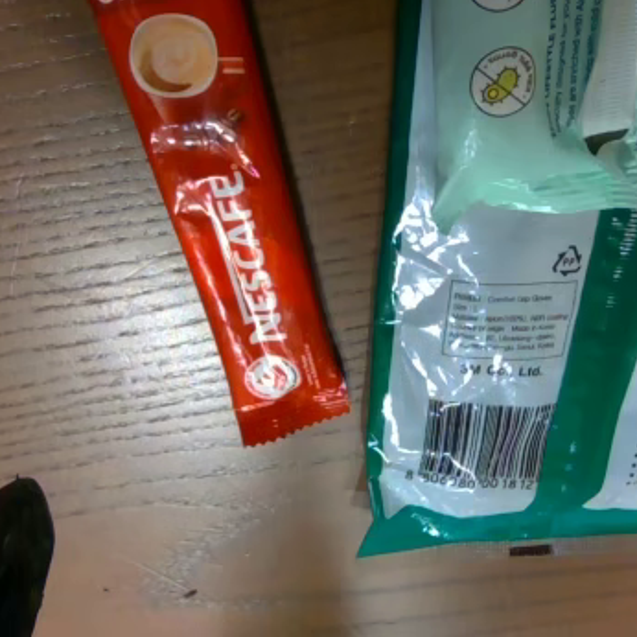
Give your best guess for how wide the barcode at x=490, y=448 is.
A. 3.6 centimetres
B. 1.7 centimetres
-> A. 3.6 centimetres
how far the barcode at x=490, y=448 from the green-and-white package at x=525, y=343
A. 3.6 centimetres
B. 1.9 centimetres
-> A. 3.6 centimetres
